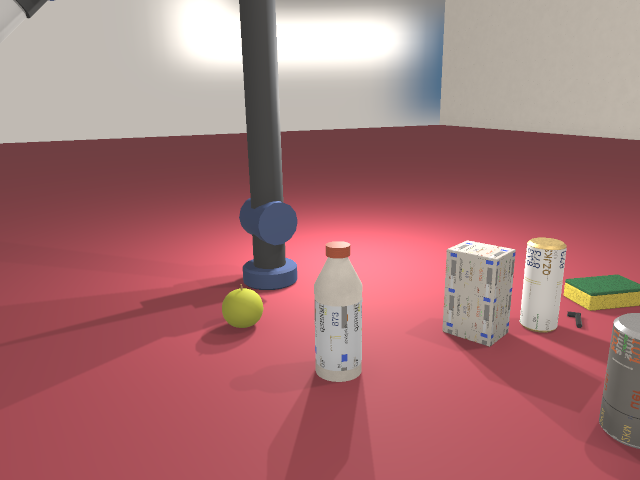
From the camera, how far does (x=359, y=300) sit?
24.91 inches

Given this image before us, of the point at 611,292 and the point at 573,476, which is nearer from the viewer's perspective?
the point at 573,476

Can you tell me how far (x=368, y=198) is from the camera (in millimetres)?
1779

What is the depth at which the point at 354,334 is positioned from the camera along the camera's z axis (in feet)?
2.09

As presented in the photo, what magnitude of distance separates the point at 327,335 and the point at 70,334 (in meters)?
0.42

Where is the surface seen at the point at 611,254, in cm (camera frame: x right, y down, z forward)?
(63.6, 3.2, 113.2)

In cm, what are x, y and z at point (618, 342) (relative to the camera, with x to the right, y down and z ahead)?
(29.5, 10.1, 51.2)

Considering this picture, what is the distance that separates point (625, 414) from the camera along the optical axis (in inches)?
20.25

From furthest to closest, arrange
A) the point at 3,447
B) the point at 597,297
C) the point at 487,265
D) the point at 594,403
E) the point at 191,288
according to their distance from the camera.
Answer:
the point at 191,288, the point at 597,297, the point at 487,265, the point at 594,403, the point at 3,447

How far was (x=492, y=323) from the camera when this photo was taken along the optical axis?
0.72 metres

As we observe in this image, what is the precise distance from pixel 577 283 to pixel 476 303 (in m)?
0.26

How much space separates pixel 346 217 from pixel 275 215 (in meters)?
0.60

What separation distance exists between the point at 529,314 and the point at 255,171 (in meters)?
0.51

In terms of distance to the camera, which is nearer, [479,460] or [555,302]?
[479,460]

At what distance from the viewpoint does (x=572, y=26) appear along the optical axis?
409.5cm

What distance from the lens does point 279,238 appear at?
3.086 ft

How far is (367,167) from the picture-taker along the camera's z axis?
2.53 m
